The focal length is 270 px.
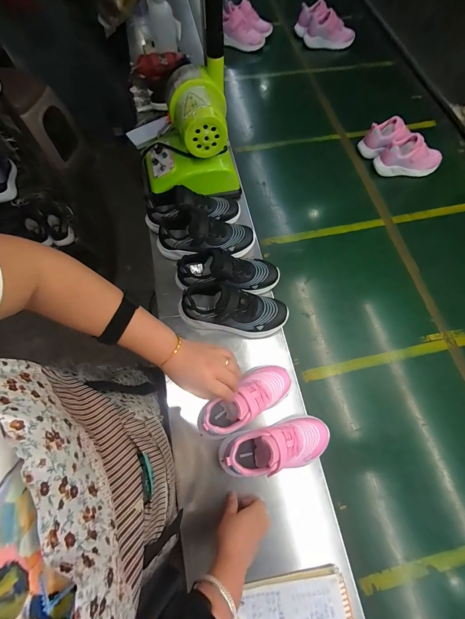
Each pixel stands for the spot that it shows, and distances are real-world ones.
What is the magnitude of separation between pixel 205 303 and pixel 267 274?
0.497ft

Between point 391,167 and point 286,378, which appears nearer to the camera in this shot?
point 286,378

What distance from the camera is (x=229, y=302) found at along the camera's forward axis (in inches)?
19.85

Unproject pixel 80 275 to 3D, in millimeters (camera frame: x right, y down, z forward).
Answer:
(-176, -39, 312)

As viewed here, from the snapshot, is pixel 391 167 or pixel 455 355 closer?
pixel 455 355

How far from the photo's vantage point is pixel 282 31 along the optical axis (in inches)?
41.61

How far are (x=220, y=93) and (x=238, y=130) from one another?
0.30 meters

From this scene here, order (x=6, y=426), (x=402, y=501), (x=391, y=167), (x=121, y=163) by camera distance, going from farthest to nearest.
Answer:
1. (x=121, y=163)
2. (x=391, y=167)
3. (x=402, y=501)
4. (x=6, y=426)

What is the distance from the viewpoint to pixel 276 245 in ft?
2.31

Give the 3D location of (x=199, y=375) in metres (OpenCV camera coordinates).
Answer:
(-0.047, 0.094, 0.384)

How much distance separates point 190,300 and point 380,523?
54.0 centimetres

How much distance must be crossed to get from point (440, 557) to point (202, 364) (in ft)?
1.80

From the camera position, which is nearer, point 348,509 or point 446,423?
point 348,509

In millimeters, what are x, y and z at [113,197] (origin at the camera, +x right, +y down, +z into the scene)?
(-684, -643, 1551)

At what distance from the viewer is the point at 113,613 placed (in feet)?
0.49

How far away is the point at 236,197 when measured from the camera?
0.72 metres

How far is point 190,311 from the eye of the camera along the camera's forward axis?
530 mm

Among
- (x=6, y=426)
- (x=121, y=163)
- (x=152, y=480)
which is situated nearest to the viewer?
(x=6, y=426)

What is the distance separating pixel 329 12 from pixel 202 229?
3.530 ft

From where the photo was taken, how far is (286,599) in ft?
1.37

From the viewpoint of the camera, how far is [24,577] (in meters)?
0.14

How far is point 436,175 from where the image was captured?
0.95 meters

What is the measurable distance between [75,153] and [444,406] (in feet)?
6.08
